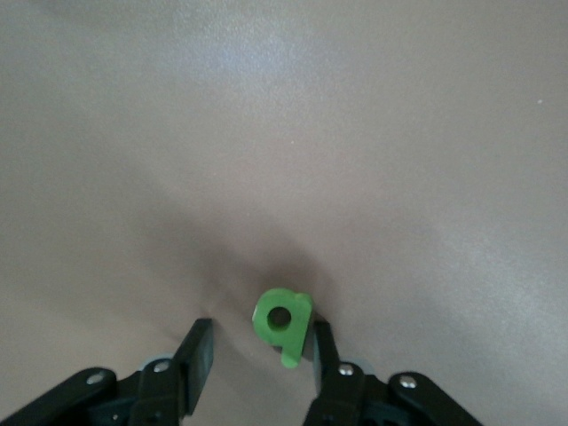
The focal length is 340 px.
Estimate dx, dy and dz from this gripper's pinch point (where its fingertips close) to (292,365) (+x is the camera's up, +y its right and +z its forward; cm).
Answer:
(-0.6, 1.4, -1.4)

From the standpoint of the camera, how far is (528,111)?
0.452ft

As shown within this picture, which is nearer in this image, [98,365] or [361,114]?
[361,114]

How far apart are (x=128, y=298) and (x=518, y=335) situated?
0.579 ft

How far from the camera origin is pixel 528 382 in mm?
153

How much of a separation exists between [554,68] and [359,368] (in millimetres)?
138

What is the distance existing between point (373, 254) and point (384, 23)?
9.4 cm

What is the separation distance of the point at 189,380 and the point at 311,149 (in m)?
0.101

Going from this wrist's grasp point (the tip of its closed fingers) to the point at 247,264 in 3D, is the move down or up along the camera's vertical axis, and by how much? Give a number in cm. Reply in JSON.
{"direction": "up", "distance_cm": 3.8}

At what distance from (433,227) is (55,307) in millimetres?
176

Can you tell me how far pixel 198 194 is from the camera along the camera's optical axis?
0.149 metres

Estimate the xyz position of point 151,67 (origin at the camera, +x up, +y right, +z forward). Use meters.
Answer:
(0.062, -0.056, 0.142)

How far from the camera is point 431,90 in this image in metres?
0.139

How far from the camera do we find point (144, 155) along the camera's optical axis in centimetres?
14.8

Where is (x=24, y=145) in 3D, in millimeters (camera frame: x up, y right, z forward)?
(30, -115, 150)

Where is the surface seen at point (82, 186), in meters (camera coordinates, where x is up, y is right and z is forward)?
(0.012, -0.090, 0.151)

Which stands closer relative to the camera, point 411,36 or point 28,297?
point 411,36

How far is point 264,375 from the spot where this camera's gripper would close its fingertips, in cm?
1.6

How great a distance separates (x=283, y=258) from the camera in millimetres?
151

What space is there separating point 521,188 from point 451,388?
0.094 metres

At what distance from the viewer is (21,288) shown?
0.521 ft

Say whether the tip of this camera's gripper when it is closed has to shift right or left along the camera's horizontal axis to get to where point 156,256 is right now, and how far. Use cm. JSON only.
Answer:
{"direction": "left", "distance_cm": 4.7}

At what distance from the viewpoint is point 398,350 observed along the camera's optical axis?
15.4 centimetres

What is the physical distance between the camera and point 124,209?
151 mm
